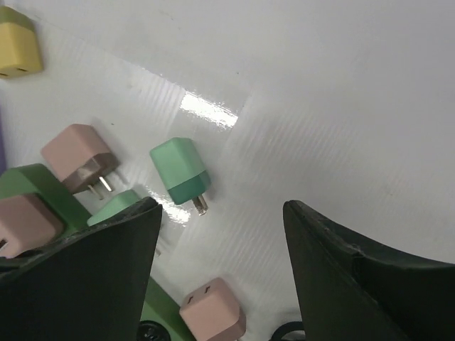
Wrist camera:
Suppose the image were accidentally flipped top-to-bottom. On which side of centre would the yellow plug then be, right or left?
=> left
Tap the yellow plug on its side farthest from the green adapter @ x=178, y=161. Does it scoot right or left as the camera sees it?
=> right
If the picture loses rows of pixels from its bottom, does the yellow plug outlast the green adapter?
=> yes
